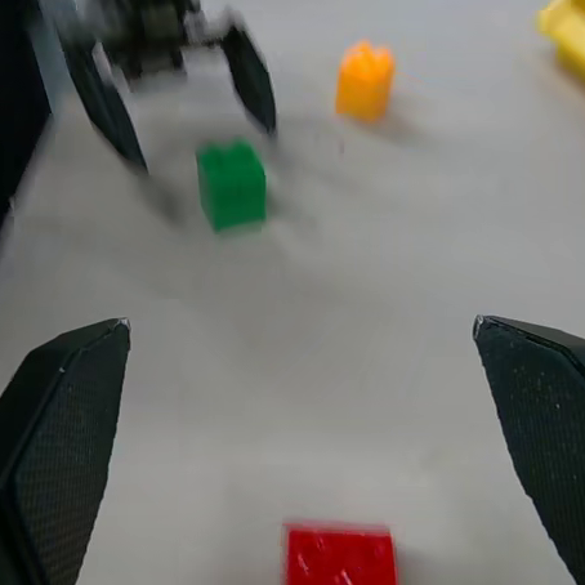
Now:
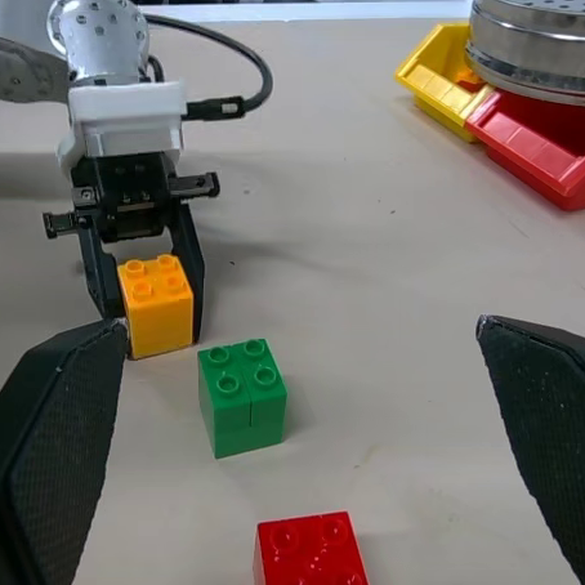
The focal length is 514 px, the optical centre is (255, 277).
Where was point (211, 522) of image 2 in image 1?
[246, 504]
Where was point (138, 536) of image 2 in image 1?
[169, 503]
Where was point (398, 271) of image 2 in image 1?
[501, 255]
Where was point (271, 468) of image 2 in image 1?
[318, 457]
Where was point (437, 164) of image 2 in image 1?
[571, 132]
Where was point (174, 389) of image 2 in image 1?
[230, 354]
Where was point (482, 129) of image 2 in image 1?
out of view
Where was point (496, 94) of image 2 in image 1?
out of view
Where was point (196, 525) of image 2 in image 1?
[230, 503]
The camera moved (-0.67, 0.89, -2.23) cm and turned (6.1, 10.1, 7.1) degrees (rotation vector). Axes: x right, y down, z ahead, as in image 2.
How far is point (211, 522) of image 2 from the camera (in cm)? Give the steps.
In image 1: (246, 504)
Lens distortion: small
Corrected for the turn = (246, 504) rotated by (-6.1, -10.1, -7.1) degrees = (185, 582)
Parallax in y = 582 - 522 = 60 px
Pixels from centre = 582 - 277 = 305 px
Depth = (focal length × move down - pixels from centre × move ahead) / parallax = (514 × 0.89 - 305 × (-2.23)) / 60 = (457.46 - (-680.15)) / 60 = 1137.61 / 60 = 19.0 cm
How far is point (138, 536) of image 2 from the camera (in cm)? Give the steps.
In image 1: (169, 503)
Lens distortion: small
Corrected for the turn = (169, 503) rotated by (-6.1, -10.1, -7.1) degrees = (100, 600)
Parallax in y = 600 - 536 = 64 px
Pixels from centre = 600 - 277 = 323 px
Depth = (focal length × move down - pixels from centre × move ahead) / parallax = (514 × 0.89 - 323 × (-2.23)) / 64 = (457.46 - (-720.29)) / 64 = 1177.75 / 64 = 18.4 cm
